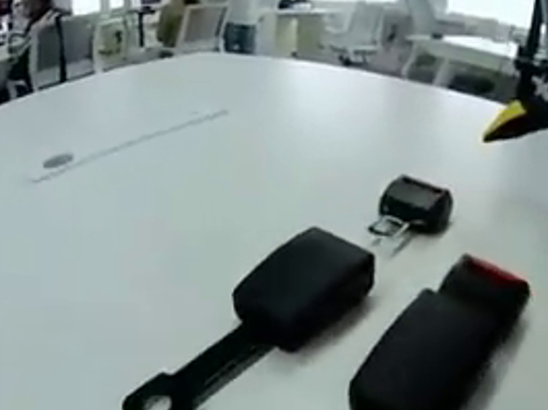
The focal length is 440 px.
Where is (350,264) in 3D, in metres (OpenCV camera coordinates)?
(0.042, 0.032, 0.238)

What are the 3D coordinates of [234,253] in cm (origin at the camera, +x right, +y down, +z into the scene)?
(-2.7, 3.3, 29.9)

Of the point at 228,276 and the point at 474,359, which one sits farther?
the point at 228,276

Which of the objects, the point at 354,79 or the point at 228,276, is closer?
the point at 228,276

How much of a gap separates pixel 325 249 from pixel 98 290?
0.147 metres

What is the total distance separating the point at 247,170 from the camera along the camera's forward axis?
0.417 m

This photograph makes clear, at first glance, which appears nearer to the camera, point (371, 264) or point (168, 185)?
point (371, 264)

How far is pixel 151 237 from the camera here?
0.318 m

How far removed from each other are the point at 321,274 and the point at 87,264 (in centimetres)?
16.9

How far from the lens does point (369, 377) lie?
0.175m

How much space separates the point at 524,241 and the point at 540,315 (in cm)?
9.2

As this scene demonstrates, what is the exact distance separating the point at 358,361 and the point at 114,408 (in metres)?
0.126

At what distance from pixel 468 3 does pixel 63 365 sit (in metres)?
4.247

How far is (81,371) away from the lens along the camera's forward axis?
20.6 centimetres

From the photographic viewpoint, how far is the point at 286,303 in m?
0.218

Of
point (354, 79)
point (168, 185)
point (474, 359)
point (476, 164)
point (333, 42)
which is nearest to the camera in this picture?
point (474, 359)

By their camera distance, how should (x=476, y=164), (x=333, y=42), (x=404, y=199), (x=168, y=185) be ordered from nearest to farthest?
(x=404, y=199) → (x=168, y=185) → (x=476, y=164) → (x=333, y=42)

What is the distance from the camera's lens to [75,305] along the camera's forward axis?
25.2 cm

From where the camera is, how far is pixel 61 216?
1.151 ft

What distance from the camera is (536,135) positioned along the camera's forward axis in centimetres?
55.7

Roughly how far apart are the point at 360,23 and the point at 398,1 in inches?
37.89

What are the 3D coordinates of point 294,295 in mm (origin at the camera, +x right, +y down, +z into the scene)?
(10, 46, 221)

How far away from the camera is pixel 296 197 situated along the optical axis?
369 millimetres
